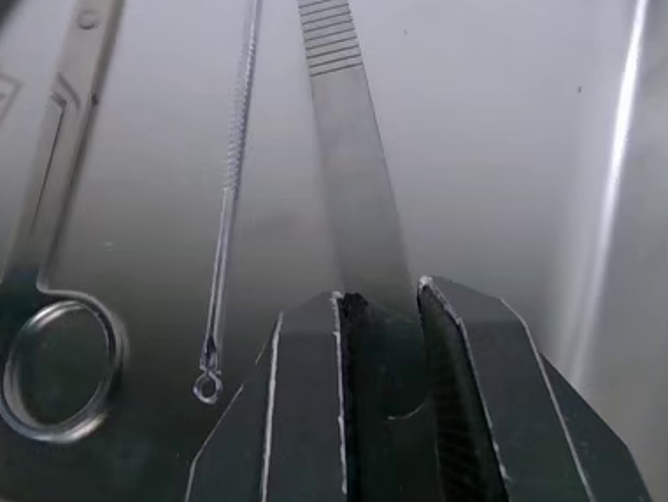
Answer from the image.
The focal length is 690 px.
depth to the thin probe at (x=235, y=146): 0.13 metres
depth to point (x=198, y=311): 0.12 metres
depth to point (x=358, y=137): 0.13 metres
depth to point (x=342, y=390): 0.07 metres
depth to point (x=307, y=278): 0.12 metres
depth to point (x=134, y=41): 0.15 metres
